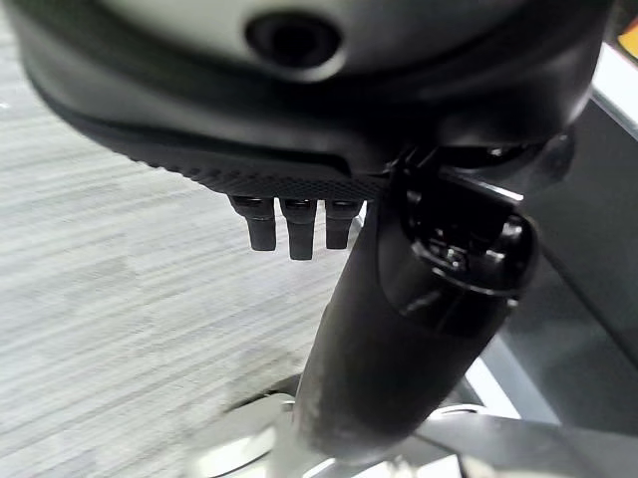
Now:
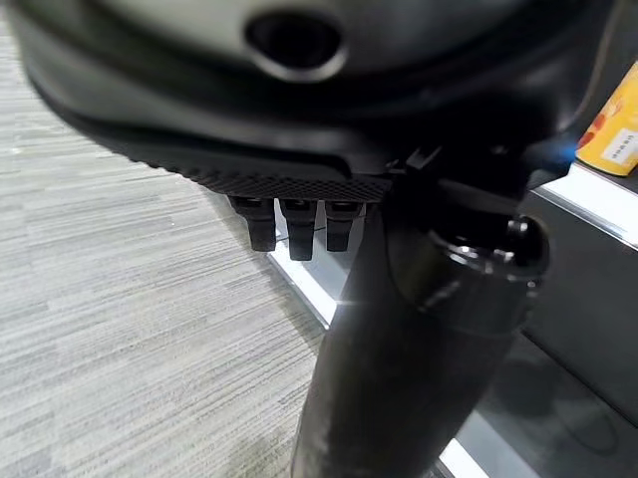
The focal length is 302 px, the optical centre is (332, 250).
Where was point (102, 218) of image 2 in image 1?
hidden
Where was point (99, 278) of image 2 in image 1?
hidden
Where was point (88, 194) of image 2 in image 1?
hidden
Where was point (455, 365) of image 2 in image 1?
on the gripper
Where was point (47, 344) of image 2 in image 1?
[115, 181]
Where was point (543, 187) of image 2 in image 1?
hidden
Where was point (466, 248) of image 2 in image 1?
on the gripper
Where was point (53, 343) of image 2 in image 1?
[120, 181]
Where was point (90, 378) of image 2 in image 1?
[151, 213]
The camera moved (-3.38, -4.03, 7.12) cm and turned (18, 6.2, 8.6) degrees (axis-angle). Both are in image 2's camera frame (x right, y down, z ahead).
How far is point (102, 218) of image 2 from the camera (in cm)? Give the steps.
In image 1: hidden, so can't triangulate
Depth ≈ 82.1 cm
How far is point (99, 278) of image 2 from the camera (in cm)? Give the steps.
In image 1: hidden, so can't triangulate
Depth ≈ 68.7 cm
